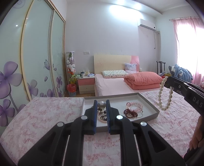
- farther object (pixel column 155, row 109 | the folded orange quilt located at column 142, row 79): the folded orange quilt located at column 142, row 79
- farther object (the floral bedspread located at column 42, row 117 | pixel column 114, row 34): pixel column 114, row 34
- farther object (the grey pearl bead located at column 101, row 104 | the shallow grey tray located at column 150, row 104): the shallow grey tray
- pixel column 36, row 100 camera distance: 40.7 centimetres
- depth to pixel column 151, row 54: 241.4 centimetres
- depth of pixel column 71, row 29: 183.9 centimetres
